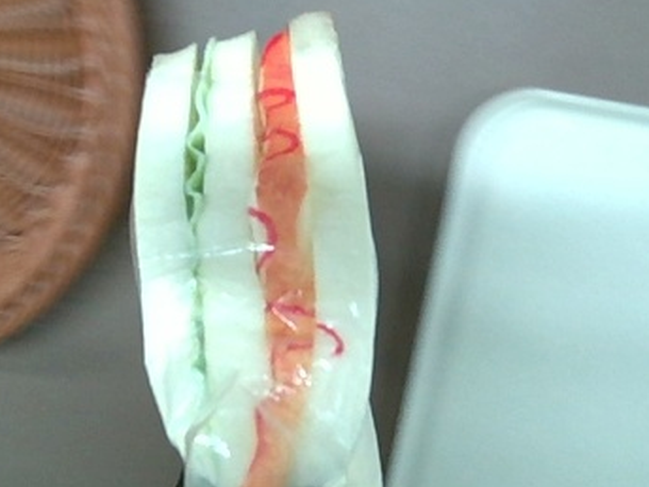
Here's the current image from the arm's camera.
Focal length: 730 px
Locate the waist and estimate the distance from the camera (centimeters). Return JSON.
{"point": null, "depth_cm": null}
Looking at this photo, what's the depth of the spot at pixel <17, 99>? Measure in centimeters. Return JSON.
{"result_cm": 34.6}
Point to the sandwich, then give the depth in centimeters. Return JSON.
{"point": [253, 282], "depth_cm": 13.5}
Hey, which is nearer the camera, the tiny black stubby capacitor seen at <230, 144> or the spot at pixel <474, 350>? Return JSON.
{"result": null}
